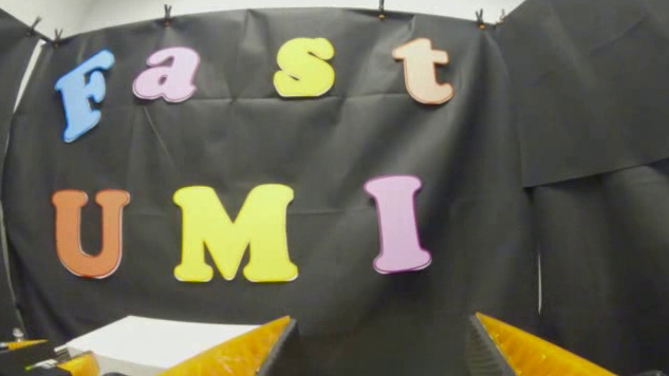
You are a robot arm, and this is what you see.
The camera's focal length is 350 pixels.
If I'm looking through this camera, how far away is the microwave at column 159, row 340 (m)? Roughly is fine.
0.61 m from the camera.
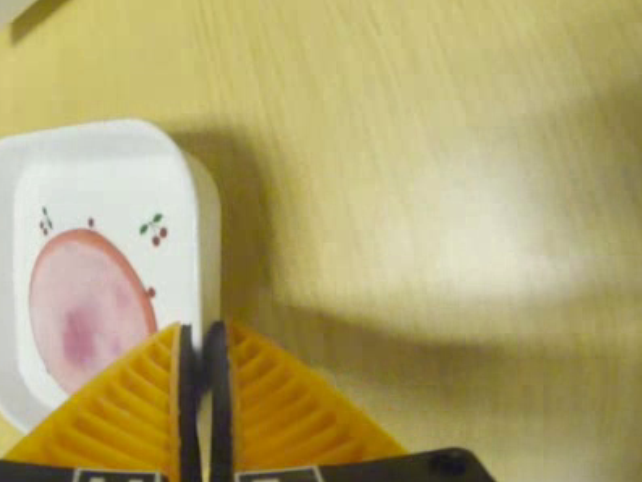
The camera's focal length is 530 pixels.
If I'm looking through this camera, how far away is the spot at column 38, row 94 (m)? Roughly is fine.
0.23 m from the camera.
